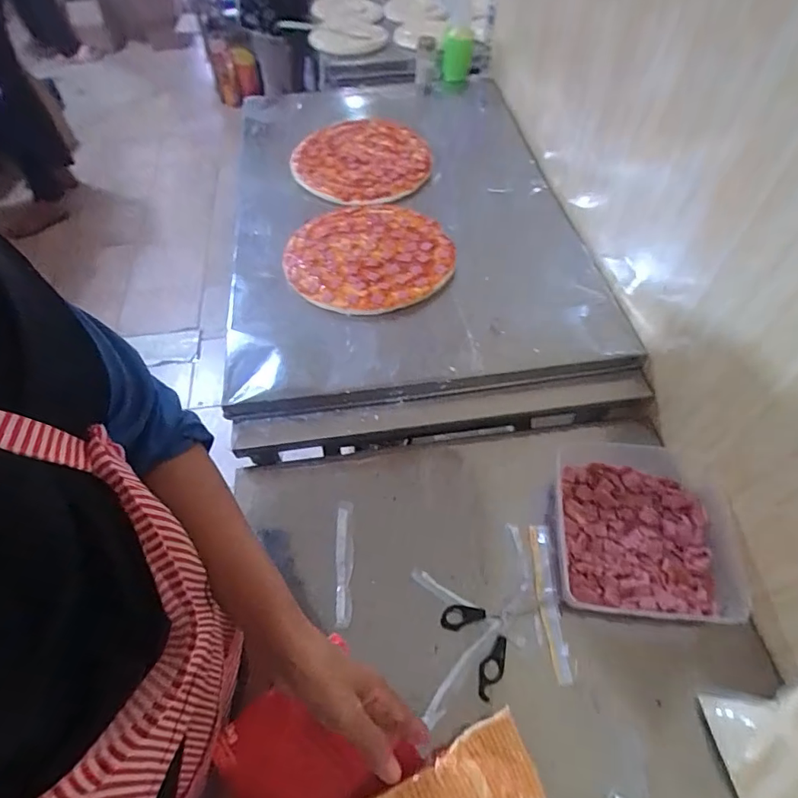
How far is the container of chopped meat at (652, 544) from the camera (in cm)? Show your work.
Endpoints: (557, 546), (735, 546)
Actual size ≈ 21.7 cm
Size in pixels = 735 - 557 = 178 px
Focal length ≈ 490 px
Distance = focal length × actual size / size in pixels = 490 × 21.7 / 178 = 59.7 cm
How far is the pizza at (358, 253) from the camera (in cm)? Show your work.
Endpoints: (281, 265), (456, 257)
Actual size ≈ 29.9 cm
Size in pixels = √((456 - 281)² + (265 - 257)²) = 175 px
Distance = focal length × actual size / size in pixels = 490 × 29.9 / 175 = 83.7 cm
